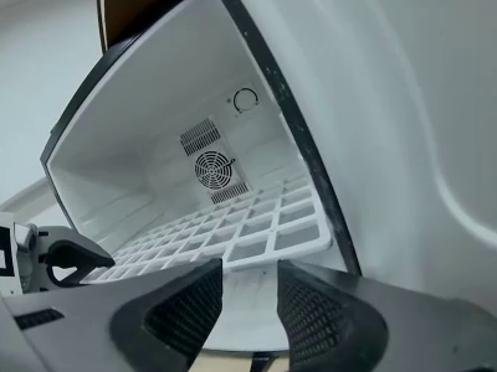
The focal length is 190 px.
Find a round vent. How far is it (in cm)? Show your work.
Location: (213, 166)
Edge pixels: (213, 151), (213, 189)
Span in pixels = 189 − 151 = 38 px
Real span ≈ 7.9 cm
Distance from the camera = focal length × real span / span in pixels = 190 × 7.9 / 38 = 39.5 cm
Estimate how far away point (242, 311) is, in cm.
29.9
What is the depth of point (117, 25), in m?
0.127
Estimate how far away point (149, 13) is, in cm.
12.9
